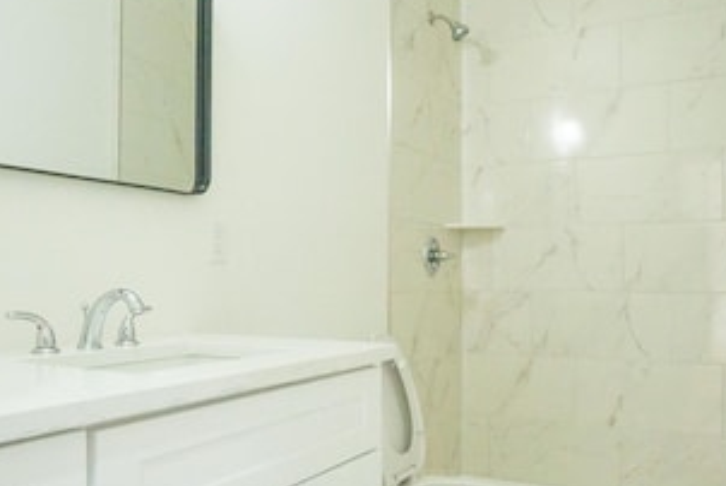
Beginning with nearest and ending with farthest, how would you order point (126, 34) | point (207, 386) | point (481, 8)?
point (207, 386) < point (126, 34) < point (481, 8)

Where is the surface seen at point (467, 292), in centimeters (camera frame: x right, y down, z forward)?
(45, 23, 307)

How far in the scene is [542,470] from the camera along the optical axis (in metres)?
2.89

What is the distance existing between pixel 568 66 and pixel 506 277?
0.92 meters

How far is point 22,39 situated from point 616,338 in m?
2.43

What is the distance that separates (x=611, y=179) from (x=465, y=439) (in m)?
1.25

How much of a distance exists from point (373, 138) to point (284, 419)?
1449 millimetres

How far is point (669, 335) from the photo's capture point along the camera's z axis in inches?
109

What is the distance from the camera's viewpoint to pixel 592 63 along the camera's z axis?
2.93m

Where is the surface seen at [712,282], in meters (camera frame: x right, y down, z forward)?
(1.31, 0.16, 2.70)

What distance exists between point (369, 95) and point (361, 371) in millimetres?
1277

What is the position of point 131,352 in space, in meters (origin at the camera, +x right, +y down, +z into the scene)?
(-0.45, 0.21, 1.25)

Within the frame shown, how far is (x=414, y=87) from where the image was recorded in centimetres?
267

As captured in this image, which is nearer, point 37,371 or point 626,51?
point 37,371

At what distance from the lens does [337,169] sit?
2.13 m

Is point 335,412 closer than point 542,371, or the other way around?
point 335,412

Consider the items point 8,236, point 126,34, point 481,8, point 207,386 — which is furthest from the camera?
point 481,8

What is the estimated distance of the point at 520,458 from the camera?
292 cm

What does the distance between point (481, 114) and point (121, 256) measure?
209cm

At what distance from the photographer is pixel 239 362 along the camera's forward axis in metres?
1.11

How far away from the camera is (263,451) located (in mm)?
1007

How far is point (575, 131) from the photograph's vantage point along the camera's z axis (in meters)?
2.94
